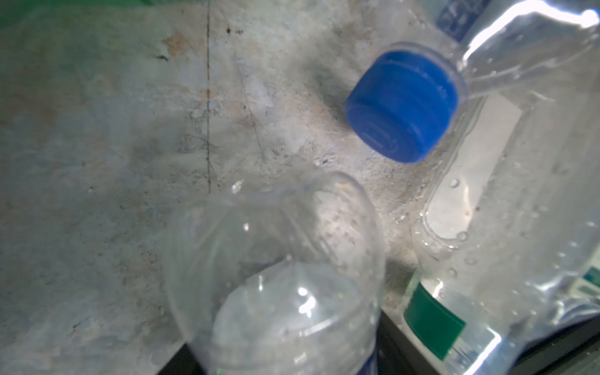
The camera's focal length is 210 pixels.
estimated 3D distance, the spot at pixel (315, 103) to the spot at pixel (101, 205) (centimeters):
9.7
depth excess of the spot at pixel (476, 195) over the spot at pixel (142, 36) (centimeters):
4.7
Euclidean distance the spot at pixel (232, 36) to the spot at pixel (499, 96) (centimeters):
13.8
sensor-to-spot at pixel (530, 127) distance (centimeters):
12.2
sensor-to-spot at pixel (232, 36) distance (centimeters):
8.2
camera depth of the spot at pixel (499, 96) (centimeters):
11.3
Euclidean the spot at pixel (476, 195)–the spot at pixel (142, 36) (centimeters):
17.7
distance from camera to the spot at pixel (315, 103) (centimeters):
9.4
